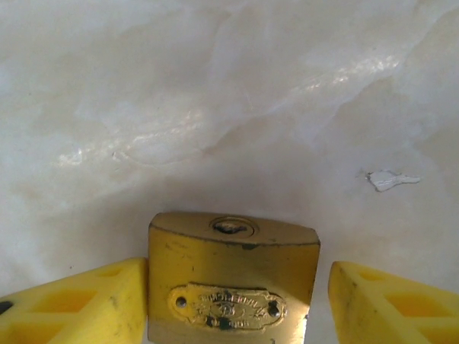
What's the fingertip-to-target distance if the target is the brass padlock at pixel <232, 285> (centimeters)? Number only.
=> 1.6
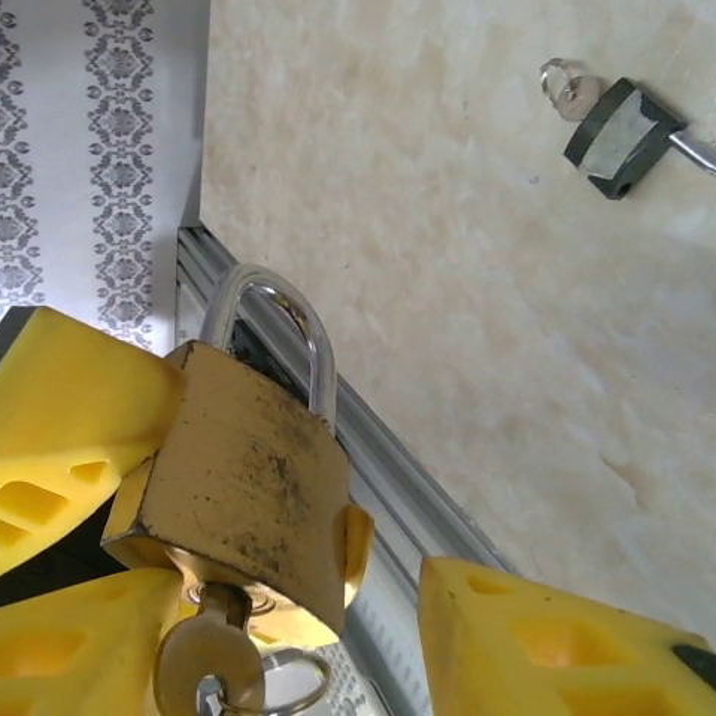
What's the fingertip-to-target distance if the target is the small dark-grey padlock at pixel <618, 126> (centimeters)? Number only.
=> 19.9
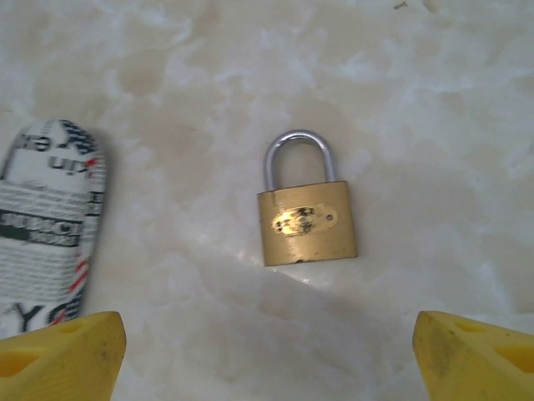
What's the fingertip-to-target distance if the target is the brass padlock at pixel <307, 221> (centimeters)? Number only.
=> 7.8
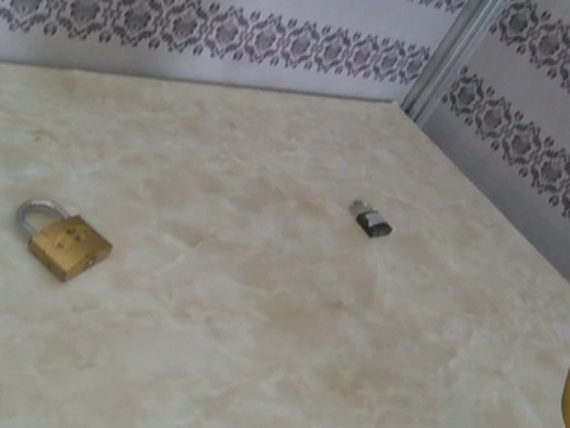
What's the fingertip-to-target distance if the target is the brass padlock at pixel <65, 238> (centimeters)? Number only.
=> 37.3
